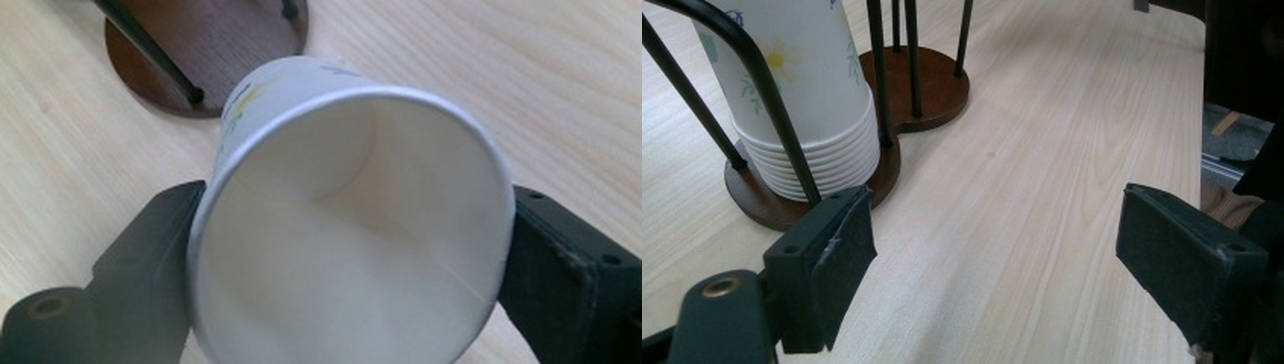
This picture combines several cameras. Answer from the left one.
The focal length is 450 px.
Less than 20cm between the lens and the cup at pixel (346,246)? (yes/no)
Yes
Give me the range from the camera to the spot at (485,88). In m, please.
Approx. 0.222m
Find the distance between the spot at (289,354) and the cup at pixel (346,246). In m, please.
Approx. 0.047m
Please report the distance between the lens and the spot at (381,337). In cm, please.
Approx. 10.3cm
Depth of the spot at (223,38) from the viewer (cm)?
Approx. 22.5cm
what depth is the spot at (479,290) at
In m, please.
Approx. 0.096m
